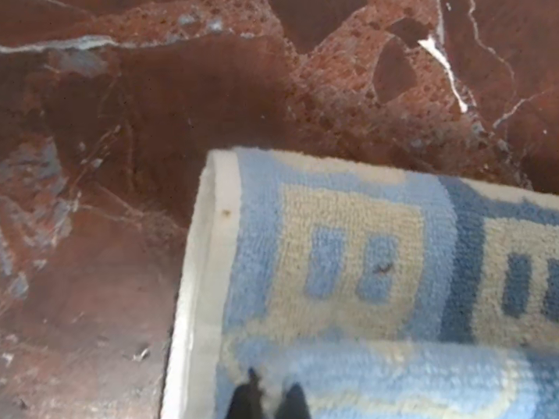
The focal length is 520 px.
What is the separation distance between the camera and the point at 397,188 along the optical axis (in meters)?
0.137

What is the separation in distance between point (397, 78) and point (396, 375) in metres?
0.087

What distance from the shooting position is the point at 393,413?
106mm

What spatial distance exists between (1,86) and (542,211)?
0.491 ft

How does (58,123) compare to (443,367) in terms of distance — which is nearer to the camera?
(443,367)

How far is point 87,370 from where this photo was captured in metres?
0.152

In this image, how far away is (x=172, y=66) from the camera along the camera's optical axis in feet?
0.457

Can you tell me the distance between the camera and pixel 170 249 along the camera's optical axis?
0.151 metres

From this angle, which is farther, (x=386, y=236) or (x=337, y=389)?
(x=386, y=236)

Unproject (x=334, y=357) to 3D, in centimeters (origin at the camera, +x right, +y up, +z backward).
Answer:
(1.0, -2.4, -10.3)

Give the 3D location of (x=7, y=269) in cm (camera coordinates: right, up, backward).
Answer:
(-7.1, -1.4, -14.0)

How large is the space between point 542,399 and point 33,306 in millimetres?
123

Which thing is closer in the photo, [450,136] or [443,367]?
[443,367]

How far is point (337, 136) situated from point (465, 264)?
48mm

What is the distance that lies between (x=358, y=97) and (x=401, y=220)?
4.1 centimetres

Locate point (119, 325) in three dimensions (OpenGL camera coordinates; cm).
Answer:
(-4.5, -2.9, -15.2)

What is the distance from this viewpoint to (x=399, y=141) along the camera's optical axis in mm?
164

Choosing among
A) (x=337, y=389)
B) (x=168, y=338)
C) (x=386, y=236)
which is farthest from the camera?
(x=168, y=338)

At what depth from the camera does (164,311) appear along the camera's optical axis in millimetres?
155

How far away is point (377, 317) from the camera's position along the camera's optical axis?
0.445ft

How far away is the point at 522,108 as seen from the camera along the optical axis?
0.573 feet

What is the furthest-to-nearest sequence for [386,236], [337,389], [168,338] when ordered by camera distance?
[168,338]
[386,236]
[337,389]

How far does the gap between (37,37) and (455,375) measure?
0.395 feet
